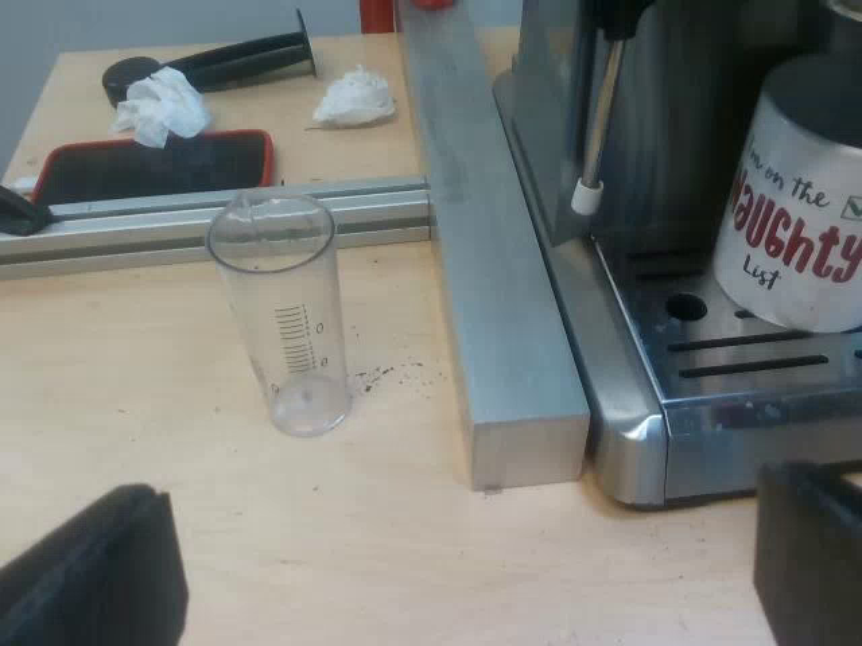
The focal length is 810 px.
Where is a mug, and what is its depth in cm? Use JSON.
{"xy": [800, 202], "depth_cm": 32.2}
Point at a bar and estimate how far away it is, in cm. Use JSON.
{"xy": [492, 271], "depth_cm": 40.4}
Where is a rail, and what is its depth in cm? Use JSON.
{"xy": [160, 226], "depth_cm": 46.4}
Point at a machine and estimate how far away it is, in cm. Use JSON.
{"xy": [635, 431], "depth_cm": 33.5}
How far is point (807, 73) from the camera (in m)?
0.333
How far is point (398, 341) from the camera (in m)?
0.438
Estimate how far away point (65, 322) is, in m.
0.453
